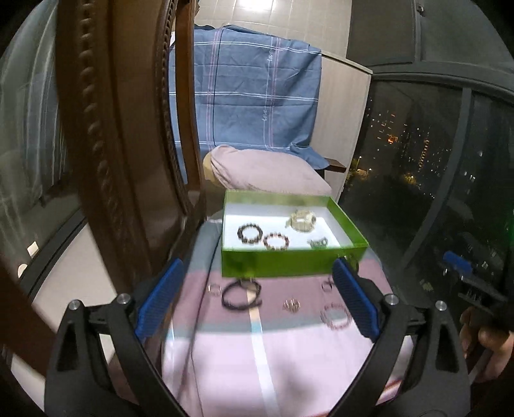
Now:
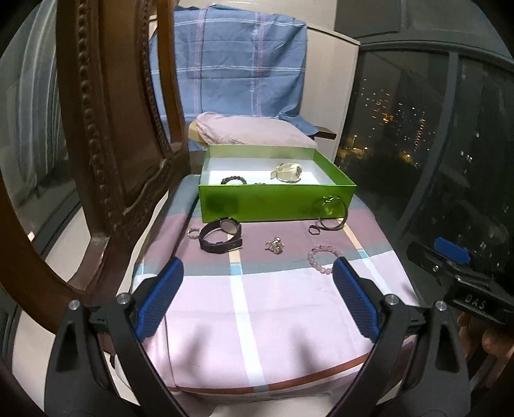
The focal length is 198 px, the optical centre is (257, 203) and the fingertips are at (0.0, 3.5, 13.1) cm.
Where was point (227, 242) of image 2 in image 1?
[248, 304]
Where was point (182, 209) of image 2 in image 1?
[202, 265]
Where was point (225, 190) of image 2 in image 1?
[247, 253]
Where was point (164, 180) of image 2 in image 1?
[186, 239]
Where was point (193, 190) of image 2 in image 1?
[211, 242]
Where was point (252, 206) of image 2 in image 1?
[270, 263]
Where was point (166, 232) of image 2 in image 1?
[190, 295]
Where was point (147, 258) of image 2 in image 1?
[175, 322]
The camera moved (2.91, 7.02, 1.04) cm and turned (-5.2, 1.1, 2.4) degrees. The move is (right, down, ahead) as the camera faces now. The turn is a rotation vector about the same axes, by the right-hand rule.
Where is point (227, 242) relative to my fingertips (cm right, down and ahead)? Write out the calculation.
In image 1: (248, 304)
Lens distortion: too large to triangulate
Depth by eye ≈ 26.6 cm
Right of the camera ≈ -4.1 cm
Down from the camera ≈ 5.4 cm
Offset = (right, down, depth) - fingertips = (-4.1, 5.4, 26.6) - (0.0, 3.5, 13.1) = (-4.1, 1.9, 13.5) cm
Between the fingers? no
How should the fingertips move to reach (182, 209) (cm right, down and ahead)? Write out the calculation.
In image 1: (202, 265)
Lens distortion: too large to triangulate
Depth by eye ≈ 30.7 cm
Right of the camera ≈ -12.2 cm
Down from the camera ≈ 1.0 cm
Offset = (right, down, depth) - fingertips = (-12.2, 1.0, 30.7) - (0.0, 3.5, 13.1) = (-12.2, -2.5, 17.6) cm
Between the fingers? no
